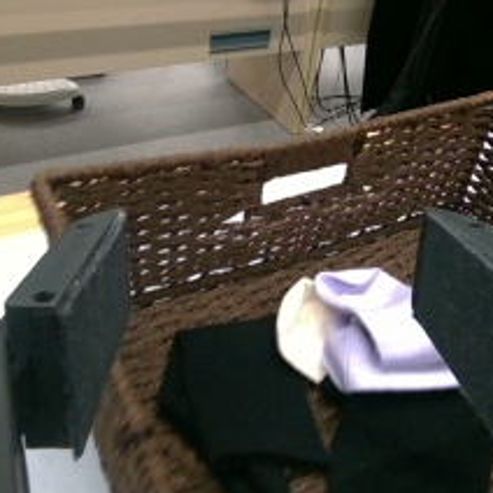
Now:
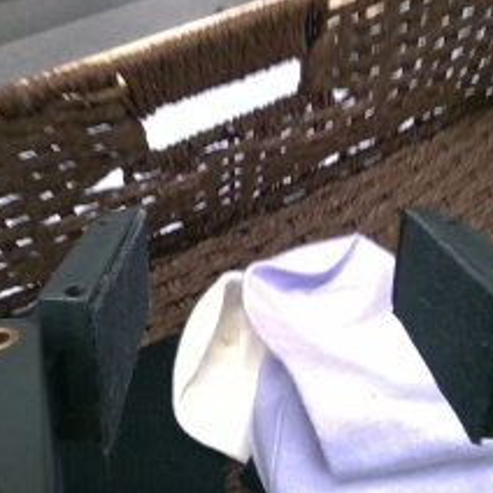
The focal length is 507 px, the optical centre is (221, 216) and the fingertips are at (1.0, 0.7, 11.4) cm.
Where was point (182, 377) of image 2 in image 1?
[283, 327]
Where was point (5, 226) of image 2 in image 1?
[177, 234]
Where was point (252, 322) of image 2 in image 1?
[325, 299]
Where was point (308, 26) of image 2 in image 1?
[355, 145]
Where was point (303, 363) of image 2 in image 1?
[364, 313]
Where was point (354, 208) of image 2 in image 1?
[371, 261]
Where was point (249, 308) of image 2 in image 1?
[322, 293]
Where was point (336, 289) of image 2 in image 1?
[369, 294]
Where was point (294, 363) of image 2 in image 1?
[360, 312]
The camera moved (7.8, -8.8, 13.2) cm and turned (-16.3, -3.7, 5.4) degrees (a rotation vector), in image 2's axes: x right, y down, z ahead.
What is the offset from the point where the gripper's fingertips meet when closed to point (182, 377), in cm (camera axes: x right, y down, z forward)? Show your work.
In image 1: (283, 327)
Lens distortion: small
Without the rotation = (283, 327) rotated by (16.3, 3.7, -5.4) degrees = (319, 174)
Parallax in y = 174 − 377 = -203 px
Pixels from centre = 174 − 216 = -42 px
Depth = (focal length × move down − pixels from centre × move ahead) ÷ parallax = (507 × (-8.8) − (-42) × 13.2) ÷ (-203) = (-4461.6 − (-554.4)) ÷ (-203) = -3907.2 ÷ (-203) = 19.2 cm
Right of the camera = (x − centre x) × depth ÷ focal length = (182 − 221) × 19.2 ÷ 507 = -1.5 cm
Down from the camera = (y − centre y) × depth ÷ focal length = (377 − 216) × 19.2 ÷ 507 = 6.1 cm
Offset = (right, down, depth) − fingertips = (-1.5, 6.1, 19.2) − (1.0, 0.7, 11.4) = (-2.5, 5.4, 7.8) cm
Would closing now pinch that exact spot? no
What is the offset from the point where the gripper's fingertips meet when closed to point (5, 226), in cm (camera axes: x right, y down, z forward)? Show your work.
In image 1: (177, 234)
Lens distortion: small
Without the rotation = (177, 234) rotated by (16.3, 3.7, -5.4) degrees = (204, 90)
Parallax in x = 204 − 5 = 199 px
Pixels from centre = 204 − 221 = -17 px
Depth = (focal length × move right − pixels from centre × move ahead) ÷ parallax = (507 × 7.8 − (-17) × 13.2) ÷ 199 = (3954.6 − (-224.4)) ÷ 199 = 4179 ÷ 199 = 21.0 cm
Right of the camera = (x − centre x) × depth ÷ focal length = (5 − 221) × 21.0 ÷ 507 = -8.9 cm
Down from the camera = (y − centre y) × depth ÷ focal length = (226 − 216) × 21.0 ÷ 507 = 0.4 cm
Offset = (right, down, depth) − fingertips = (-8.9, 0.4, 21.0) − (1.0, 0.7, 11.4) = (-9.9, -0.3, 9.6) cm
Would closing now pinch that exact spot? no
